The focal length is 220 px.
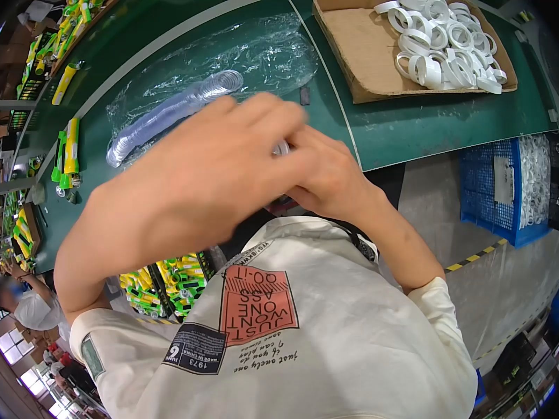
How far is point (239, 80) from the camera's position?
32.4cm

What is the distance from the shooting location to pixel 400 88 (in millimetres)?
276

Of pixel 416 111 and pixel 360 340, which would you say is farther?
pixel 416 111

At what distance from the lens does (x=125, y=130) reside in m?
0.33

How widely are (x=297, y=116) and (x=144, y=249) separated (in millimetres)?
118

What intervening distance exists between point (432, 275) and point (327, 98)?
1.092 ft

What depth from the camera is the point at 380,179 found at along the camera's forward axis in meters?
0.50

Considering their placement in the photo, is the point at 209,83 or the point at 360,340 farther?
the point at 209,83

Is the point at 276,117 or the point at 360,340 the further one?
the point at 360,340

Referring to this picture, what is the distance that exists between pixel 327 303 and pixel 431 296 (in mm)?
170

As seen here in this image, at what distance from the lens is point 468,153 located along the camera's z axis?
81.2cm

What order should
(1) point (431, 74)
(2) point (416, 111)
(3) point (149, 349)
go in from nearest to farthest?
1. (3) point (149, 349)
2. (1) point (431, 74)
3. (2) point (416, 111)

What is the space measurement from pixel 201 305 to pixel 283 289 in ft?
0.40

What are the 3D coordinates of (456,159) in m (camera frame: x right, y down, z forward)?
(1.019, -0.293, 0.898)

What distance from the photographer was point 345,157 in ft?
0.60

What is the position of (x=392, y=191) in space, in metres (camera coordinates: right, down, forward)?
(0.294, -0.047, 0.508)

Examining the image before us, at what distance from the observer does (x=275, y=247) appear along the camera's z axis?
15.17 inches

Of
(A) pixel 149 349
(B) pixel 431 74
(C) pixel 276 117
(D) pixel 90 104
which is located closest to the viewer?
(C) pixel 276 117

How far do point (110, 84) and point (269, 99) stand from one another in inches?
20.87

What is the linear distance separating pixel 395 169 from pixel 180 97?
0.52 m

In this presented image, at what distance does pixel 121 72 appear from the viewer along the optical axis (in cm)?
33.7

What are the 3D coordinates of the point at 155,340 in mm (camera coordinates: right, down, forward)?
(-154, 164, 199)

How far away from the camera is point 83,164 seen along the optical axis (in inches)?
16.43
